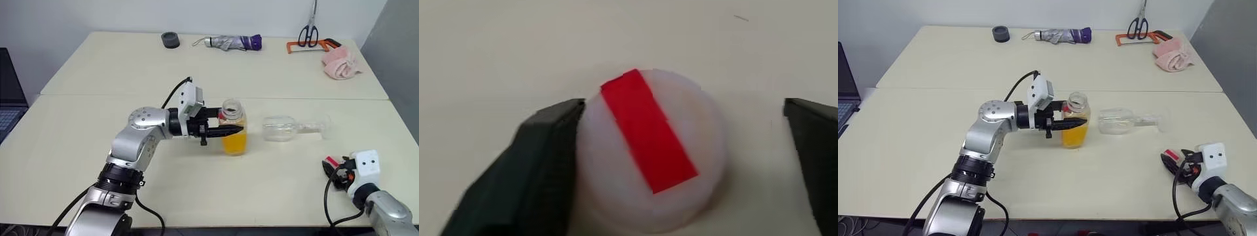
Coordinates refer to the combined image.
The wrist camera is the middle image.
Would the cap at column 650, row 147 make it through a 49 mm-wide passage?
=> Yes
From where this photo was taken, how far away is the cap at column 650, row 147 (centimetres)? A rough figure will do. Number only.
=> 8
